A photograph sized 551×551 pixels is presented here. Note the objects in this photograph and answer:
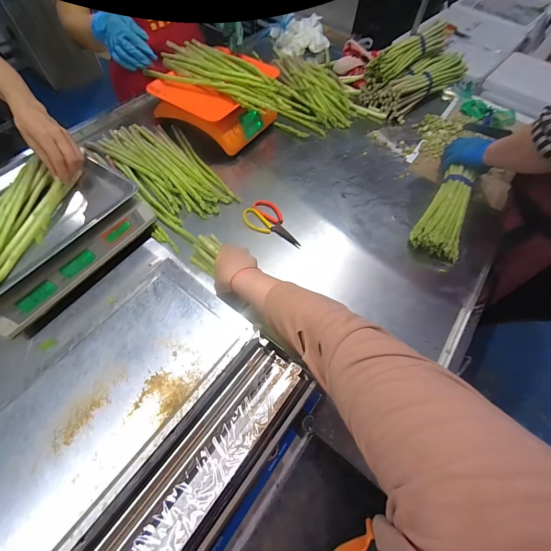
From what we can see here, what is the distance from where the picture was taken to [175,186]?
0.668 m

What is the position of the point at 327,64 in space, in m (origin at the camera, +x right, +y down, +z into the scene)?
(0.179, -0.733, 0.970)

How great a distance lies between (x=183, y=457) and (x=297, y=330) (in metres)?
0.183

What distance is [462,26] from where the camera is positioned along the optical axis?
4.621 feet

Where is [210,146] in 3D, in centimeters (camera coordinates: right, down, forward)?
(-19.0, -37.4, 81.0)

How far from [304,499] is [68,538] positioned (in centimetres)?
23.8

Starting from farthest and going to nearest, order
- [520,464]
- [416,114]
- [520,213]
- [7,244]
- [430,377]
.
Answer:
[416,114] > [520,213] > [7,244] > [430,377] > [520,464]

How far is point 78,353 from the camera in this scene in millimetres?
337

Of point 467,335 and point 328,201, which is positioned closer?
point 467,335

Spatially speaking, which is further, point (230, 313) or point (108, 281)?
point (108, 281)

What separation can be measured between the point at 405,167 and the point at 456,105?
1.222ft

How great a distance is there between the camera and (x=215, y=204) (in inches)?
26.34

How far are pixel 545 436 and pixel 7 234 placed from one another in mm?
1848

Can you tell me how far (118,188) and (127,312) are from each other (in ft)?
1.021

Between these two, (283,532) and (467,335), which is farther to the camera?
(467,335)

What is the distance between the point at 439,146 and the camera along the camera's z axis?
809mm

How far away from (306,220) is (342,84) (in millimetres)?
579

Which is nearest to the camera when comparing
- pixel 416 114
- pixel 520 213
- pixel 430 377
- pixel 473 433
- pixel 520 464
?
pixel 520 464

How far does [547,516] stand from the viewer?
0.387 feet

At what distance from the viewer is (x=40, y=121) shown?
1.545 ft

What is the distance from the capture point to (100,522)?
0.261 m

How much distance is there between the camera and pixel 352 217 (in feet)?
2.258

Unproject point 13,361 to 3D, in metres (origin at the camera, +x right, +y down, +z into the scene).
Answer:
(-0.467, 0.152, 0.497)
